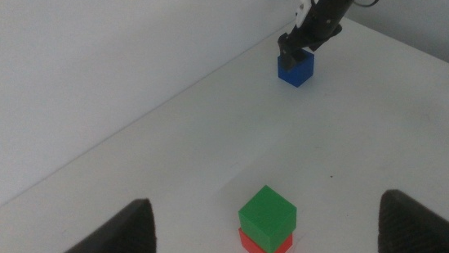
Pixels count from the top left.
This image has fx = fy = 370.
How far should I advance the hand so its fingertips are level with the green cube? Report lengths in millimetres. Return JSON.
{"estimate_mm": 257}
